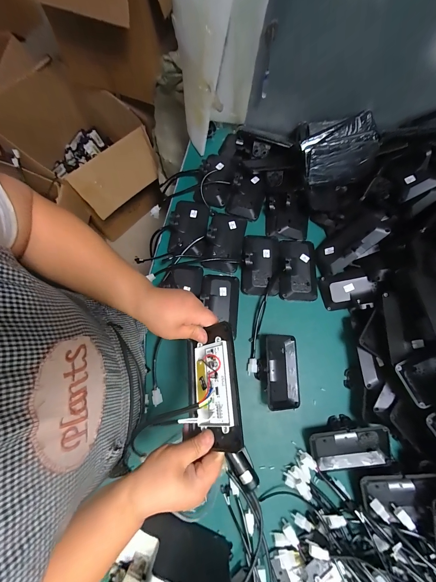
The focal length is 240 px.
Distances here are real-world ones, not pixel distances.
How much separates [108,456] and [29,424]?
14.4 centimetres

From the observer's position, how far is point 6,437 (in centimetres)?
18.1

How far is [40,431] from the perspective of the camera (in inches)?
8.08

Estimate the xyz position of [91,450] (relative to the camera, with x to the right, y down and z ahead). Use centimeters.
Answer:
(-13.9, 17.4, 26.1)

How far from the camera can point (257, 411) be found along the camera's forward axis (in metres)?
0.538

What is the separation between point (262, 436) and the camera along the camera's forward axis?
0.524m

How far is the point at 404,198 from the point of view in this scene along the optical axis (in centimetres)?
52.2

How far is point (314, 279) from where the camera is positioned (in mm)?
600

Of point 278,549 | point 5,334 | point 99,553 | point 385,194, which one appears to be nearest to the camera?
point 5,334

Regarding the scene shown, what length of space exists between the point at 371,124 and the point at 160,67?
0.738 meters

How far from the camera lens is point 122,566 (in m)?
0.396

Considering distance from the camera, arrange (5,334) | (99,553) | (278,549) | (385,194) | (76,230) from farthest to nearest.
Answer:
(385,194) → (278,549) → (76,230) → (99,553) → (5,334)

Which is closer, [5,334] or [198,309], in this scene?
[5,334]

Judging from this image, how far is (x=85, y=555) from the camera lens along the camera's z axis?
0.245 metres

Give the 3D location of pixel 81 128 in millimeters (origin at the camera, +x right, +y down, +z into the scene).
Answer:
(-859, -1015, 1495)

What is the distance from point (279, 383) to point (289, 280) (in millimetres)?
242

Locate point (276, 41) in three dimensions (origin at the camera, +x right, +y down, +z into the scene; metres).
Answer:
(0.122, -0.524, 0.502)

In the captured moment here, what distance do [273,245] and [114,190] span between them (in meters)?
0.882

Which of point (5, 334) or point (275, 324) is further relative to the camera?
point (275, 324)

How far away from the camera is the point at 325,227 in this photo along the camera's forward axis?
2.102 ft

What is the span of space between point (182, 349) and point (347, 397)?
39.7cm

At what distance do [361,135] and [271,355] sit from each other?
1.860ft

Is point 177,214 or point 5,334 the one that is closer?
point 5,334
